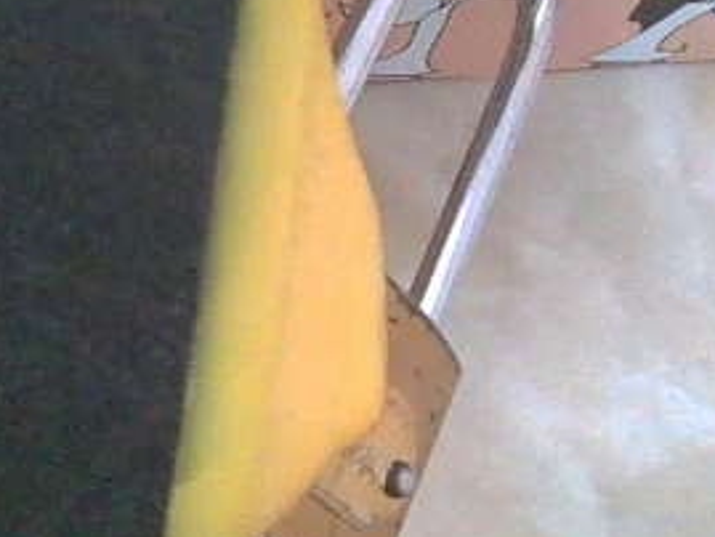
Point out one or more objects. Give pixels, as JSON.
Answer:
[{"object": "tiny brass-gold padlock", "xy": [384, 434]}]

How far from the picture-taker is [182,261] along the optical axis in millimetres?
48

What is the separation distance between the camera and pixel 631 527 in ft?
0.478

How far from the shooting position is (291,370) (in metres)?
0.054

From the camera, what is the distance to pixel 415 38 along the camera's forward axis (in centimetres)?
14.9

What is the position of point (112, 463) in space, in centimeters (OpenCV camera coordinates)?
(-1.1, 0.8, 4.4)

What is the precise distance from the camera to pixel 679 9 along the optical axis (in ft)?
0.494

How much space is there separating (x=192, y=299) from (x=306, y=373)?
0.010 m

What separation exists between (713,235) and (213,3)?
0.127 meters

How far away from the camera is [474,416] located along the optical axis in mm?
147

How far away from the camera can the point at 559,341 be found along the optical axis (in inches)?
6.00

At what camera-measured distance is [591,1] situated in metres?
0.145

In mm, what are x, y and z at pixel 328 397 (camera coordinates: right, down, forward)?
(-2, 7, 59)
